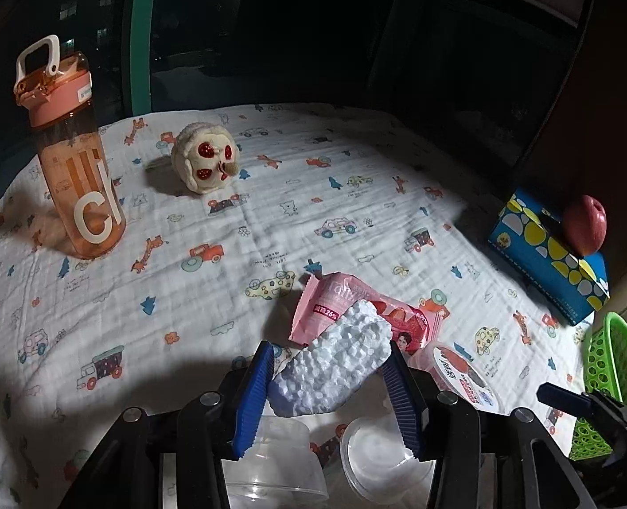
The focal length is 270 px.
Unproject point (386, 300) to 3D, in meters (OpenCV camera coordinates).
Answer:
(0.063, 0.039, 0.229)

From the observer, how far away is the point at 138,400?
15.4 centimetres

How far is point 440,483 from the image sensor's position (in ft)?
0.131

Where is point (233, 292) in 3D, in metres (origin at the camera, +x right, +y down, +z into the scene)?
(-0.072, 0.033, 0.237)

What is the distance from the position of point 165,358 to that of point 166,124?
388mm

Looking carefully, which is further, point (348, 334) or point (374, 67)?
point (374, 67)

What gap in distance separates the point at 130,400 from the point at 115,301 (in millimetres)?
97

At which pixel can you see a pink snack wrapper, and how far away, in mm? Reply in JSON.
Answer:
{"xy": [327, 305], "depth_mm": 218}

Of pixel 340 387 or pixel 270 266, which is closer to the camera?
pixel 340 387

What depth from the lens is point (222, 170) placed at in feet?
0.975

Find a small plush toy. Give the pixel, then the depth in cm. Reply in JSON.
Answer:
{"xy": [204, 159], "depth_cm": 28.1}

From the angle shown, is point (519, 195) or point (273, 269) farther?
point (519, 195)

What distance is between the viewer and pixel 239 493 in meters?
0.125

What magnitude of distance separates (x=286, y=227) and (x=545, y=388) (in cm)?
30.4

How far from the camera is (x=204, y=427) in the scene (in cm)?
5.9

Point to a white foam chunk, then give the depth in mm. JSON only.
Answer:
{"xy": [333, 369], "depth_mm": 100}

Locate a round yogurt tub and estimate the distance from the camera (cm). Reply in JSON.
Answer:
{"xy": [464, 375], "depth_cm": 16.8}

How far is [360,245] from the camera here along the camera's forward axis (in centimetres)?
30.5

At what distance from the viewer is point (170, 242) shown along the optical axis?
26.3cm

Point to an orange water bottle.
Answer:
(76, 155)

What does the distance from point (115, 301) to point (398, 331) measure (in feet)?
0.857

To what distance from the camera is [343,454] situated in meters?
0.130
